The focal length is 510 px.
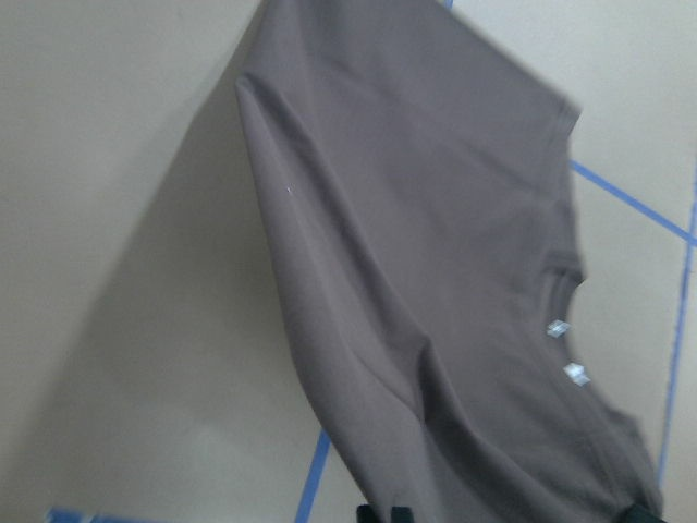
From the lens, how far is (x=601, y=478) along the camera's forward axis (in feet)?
1.46

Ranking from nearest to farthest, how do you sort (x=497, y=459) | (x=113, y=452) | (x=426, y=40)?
(x=113, y=452), (x=497, y=459), (x=426, y=40)

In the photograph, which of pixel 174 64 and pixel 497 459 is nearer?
pixel 174 64

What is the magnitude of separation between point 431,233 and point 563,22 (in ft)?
0.98

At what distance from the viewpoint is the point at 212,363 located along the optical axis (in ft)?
1.10

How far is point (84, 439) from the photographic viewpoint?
299 mm

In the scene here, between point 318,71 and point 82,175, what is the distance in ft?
0.61

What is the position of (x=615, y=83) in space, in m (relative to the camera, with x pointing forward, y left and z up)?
(0.559, -0.295, 0.201)

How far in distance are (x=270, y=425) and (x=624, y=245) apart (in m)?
0.42

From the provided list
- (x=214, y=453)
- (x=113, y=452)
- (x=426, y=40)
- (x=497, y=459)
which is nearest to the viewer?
(x=113, y=452)

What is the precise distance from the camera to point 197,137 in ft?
1.14

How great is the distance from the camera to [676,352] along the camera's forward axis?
0.56 metres

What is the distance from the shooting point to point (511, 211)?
455mm

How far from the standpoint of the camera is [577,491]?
16.77 inches

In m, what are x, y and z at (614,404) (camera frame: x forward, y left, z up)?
(0.507, -0.267, -0.141)

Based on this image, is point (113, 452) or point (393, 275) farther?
point (393, 275)

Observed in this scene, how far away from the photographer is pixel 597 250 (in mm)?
519

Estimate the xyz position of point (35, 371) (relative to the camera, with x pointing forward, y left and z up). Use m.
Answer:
(0.292, 0.181, -0.062)

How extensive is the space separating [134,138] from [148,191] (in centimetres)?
3.5

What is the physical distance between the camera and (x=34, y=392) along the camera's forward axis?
0.953 ft

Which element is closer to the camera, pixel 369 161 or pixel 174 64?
pixel 174 64

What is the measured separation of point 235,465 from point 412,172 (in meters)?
0.26

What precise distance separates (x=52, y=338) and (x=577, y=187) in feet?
1.56
